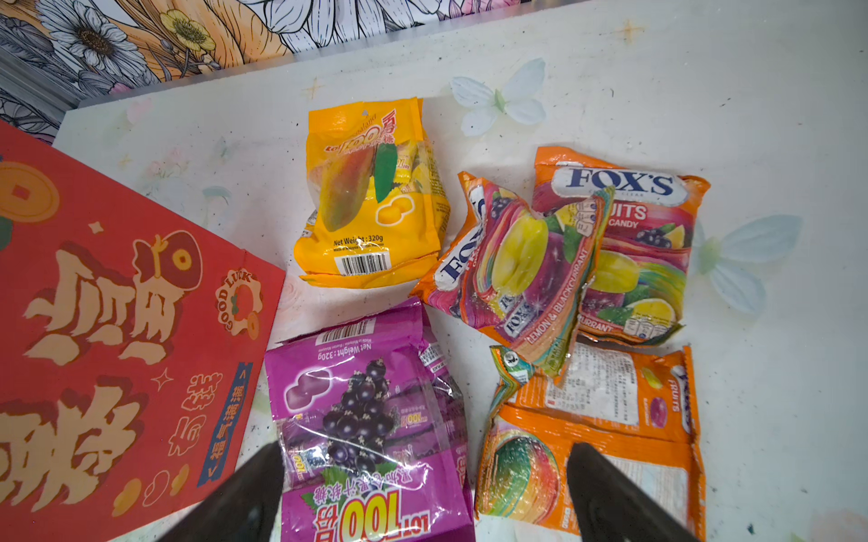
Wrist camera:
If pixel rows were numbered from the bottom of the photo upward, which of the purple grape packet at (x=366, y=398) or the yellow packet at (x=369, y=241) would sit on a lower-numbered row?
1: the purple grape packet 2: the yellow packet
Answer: 1: the purple grape packet
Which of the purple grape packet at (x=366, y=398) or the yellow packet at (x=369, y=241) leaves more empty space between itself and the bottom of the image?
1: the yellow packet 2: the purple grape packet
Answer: 1: the yellow packet
